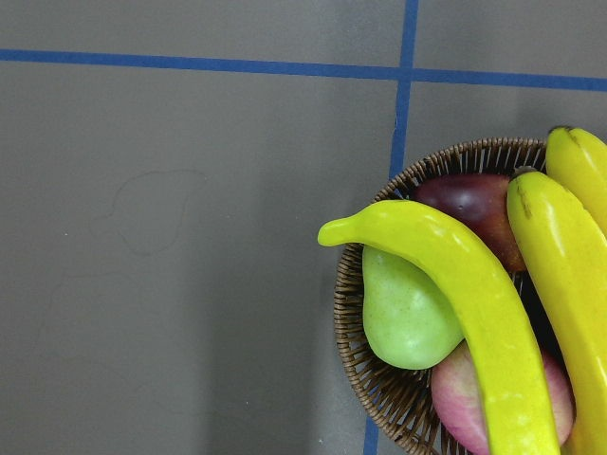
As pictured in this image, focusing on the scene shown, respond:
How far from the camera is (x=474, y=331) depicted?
23.7 centimetres

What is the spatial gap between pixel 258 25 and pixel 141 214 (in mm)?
185

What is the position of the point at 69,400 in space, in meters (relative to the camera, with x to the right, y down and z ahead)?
(-0.198, 0.148, 0.369)

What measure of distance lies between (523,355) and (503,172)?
0.137 metres

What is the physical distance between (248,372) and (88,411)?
14.2 centimetres

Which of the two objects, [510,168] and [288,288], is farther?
[288,288]

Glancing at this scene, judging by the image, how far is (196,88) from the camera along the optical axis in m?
0.365

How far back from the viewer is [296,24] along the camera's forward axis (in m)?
0.358

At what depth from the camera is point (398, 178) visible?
0.303m

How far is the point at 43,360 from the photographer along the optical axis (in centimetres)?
37.2

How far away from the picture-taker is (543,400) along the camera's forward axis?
0.224m

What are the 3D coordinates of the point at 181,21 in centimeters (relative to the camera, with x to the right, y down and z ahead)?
(-10.3, -17.3, 36.9)

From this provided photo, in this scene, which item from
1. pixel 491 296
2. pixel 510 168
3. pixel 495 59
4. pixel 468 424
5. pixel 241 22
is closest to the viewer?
pixel 491 296

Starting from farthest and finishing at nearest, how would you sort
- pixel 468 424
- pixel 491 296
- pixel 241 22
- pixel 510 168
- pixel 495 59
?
pixel 241 22 > pixel 495 59 > pixel 510 168 > pixel 468 424 > pixel 491 296

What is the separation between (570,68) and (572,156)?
0.123 meters

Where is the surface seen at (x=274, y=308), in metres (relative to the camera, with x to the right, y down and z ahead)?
(-0.024, 0.066, 0.352)

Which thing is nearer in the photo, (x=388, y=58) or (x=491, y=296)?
(x=491, y=296)

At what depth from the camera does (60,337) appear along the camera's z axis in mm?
371

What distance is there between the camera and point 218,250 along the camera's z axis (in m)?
0.359

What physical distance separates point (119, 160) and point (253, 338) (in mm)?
187

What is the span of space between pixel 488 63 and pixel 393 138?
0.093 meters

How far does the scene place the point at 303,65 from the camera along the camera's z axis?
1.170 ft

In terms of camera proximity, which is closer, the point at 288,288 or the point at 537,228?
the point at 537,228
